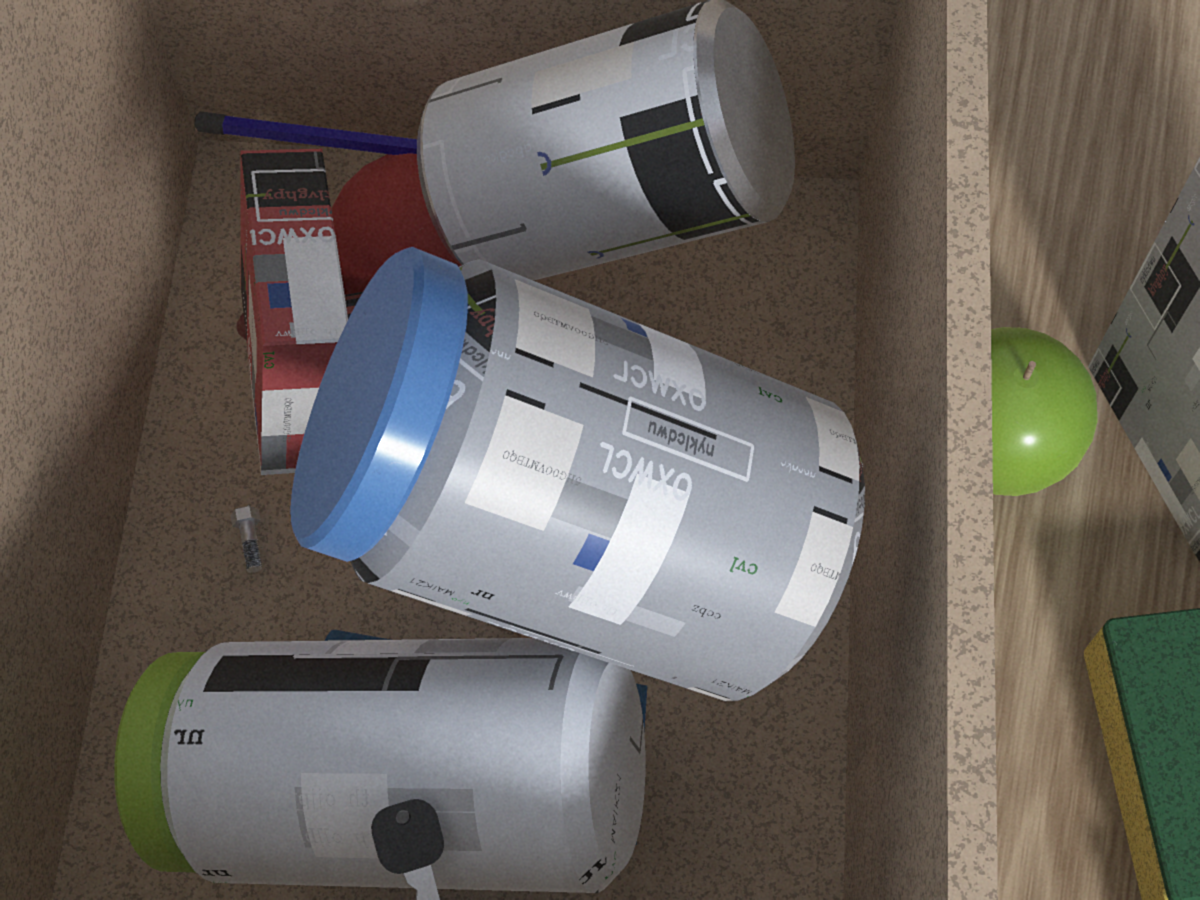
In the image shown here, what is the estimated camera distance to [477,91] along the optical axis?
2.003 ft

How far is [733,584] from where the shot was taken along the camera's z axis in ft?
1.540

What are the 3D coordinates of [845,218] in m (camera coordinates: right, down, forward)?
(0.101, -0.095, 0.754)

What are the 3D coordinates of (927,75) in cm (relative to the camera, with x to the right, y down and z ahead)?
(10.1, -11.5, 56.4)

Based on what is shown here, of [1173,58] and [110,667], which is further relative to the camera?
[1173,58]

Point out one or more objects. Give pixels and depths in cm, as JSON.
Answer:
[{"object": "box", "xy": [287, 293], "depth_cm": 58.4}, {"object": "jar", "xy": [372, 740], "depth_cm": 50.7}]

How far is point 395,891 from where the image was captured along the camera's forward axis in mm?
644

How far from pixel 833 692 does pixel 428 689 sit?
211mm

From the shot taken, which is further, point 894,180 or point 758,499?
point 894,180

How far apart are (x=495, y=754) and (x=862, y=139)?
13.49 inches

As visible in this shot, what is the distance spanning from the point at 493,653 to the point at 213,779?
87mm

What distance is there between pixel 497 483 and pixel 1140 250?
40.3 cm

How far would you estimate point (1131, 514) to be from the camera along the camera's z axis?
2.308 ft

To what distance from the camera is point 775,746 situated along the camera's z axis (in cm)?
66.4

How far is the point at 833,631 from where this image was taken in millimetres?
682

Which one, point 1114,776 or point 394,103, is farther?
point 394,103

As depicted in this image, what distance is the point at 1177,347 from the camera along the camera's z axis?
2.134 ft

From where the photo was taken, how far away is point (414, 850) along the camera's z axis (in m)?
0.496
